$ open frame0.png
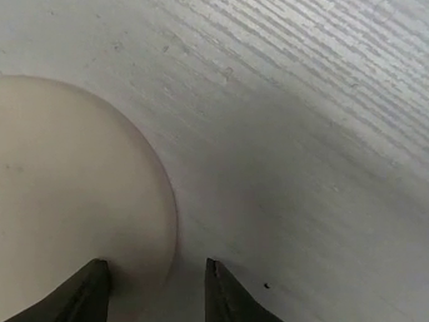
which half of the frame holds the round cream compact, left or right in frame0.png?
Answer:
left
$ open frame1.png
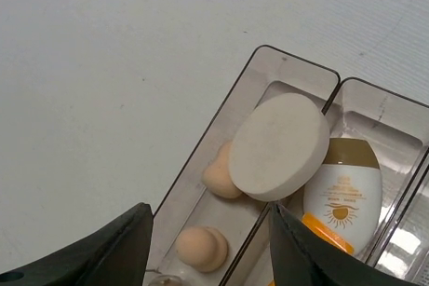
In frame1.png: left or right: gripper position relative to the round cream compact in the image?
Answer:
left
